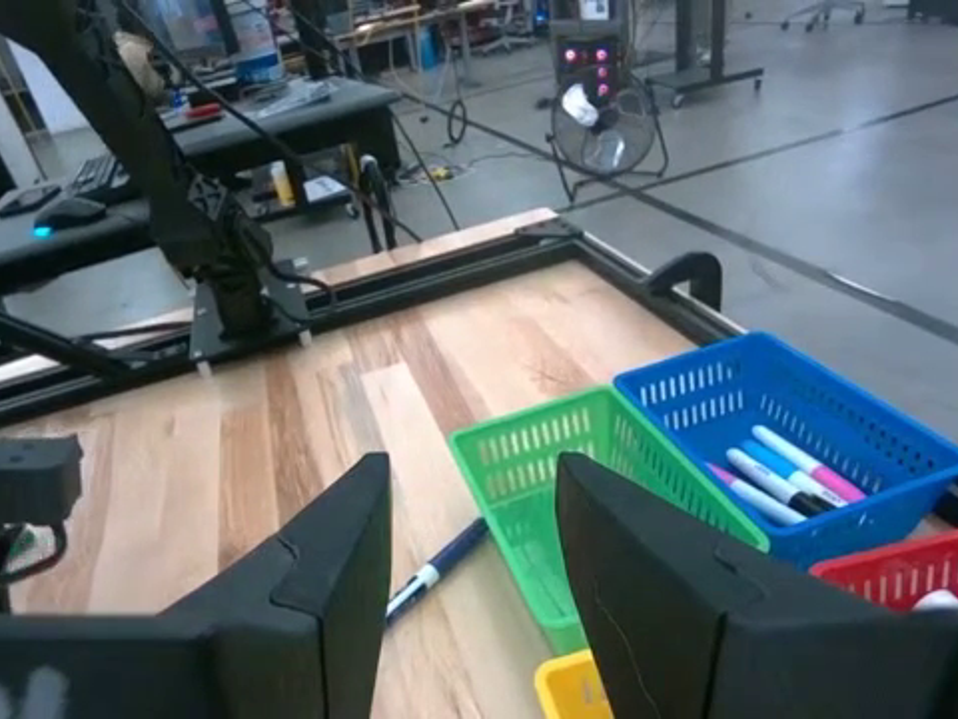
What's the spacing between the jaw tips and the blue cap at <757, 450>? Answer in a sentence. Measured at the fingertips, my distance to the blue cap at <757, 450> is 14.3 in.
